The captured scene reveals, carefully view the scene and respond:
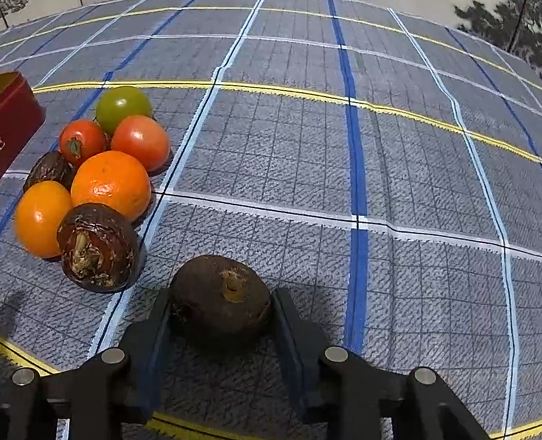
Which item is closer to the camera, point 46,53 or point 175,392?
point 175,392

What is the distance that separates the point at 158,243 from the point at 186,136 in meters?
0.078

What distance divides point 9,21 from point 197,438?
169.7 centimetres

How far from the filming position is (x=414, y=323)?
12.6cm

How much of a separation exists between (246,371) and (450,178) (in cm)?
17.1

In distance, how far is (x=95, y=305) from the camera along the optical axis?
12.1cm

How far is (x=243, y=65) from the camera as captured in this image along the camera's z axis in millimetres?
241

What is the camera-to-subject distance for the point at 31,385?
2.03 inches

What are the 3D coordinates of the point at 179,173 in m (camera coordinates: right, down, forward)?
(-0.052, -0.027, 0.168)

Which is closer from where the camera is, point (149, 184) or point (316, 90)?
point (149, 184)

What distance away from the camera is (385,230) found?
0.153 meters

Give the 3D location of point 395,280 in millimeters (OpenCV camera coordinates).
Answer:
(61, 29, 138)

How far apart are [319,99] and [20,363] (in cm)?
25.0

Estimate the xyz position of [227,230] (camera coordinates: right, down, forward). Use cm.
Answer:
(-2.1, 0.5, 14.8)

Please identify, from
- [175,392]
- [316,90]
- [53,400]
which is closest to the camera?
[53,400]

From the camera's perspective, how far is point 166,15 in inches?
12.92

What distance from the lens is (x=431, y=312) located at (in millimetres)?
129

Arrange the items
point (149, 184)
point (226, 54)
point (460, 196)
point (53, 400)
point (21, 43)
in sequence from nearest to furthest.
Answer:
point (53, 400) < point (149, 184) < point (460, 196) < point (226, 54) < point (21, 43)

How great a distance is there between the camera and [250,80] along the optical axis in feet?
0.737

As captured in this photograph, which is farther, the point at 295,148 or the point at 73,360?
the point at 295,148

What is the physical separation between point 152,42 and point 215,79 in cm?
12.5

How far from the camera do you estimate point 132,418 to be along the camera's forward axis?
60 millimetres

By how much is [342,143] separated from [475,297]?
0.122 meters
